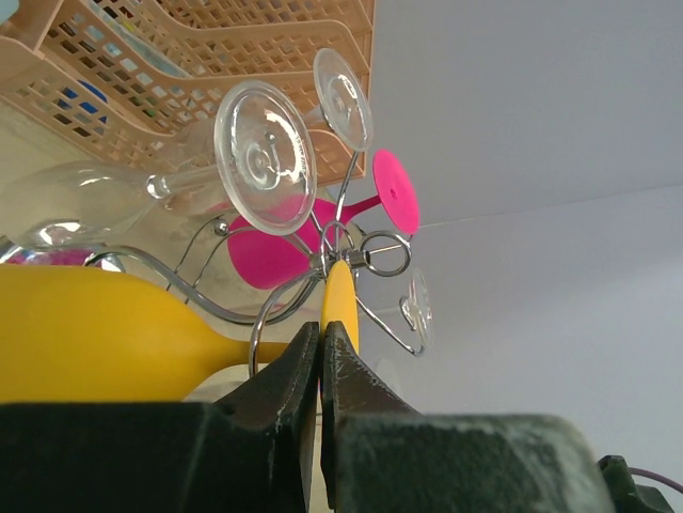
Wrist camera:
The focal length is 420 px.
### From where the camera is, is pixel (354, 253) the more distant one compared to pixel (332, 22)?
No

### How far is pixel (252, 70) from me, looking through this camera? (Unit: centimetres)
53.7 centimetres

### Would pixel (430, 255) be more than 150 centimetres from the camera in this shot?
No

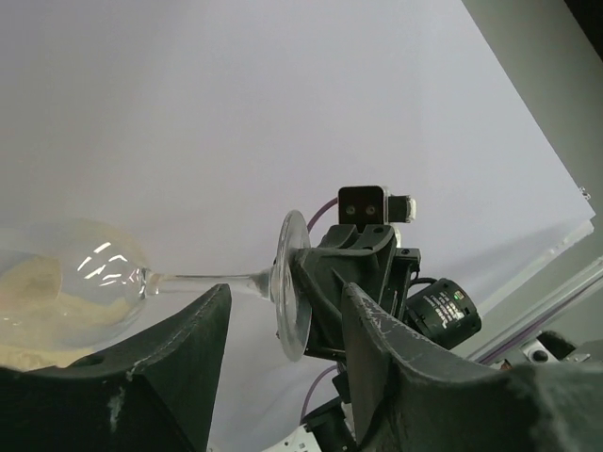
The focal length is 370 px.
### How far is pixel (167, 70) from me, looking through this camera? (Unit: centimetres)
63.1 centimetres

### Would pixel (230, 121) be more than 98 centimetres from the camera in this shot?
No

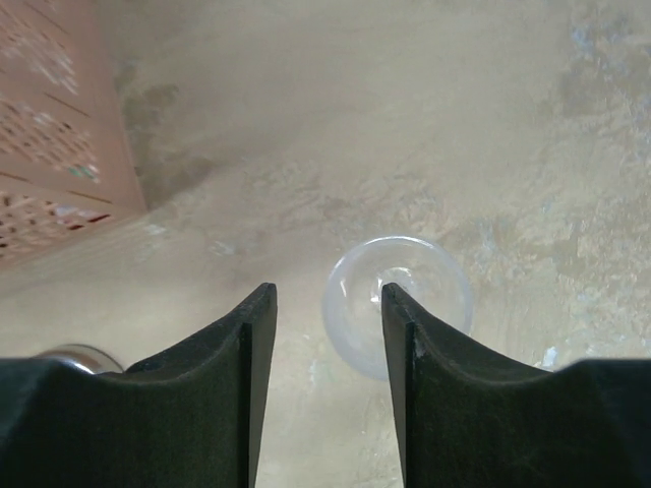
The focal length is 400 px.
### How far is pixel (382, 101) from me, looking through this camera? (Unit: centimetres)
34.3 centimetres

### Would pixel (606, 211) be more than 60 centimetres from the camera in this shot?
No

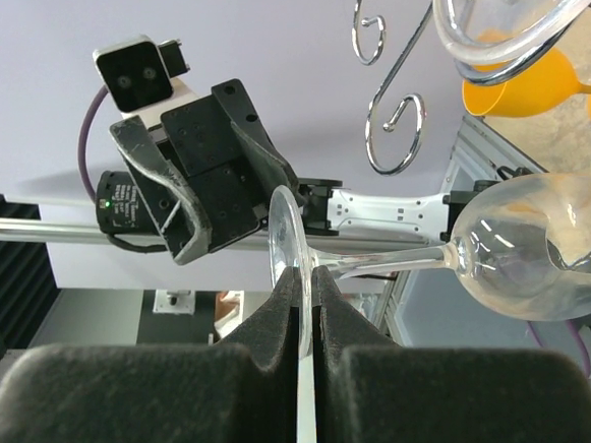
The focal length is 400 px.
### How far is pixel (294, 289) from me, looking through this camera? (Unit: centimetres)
11.5 centimetres

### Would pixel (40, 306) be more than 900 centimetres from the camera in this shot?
No

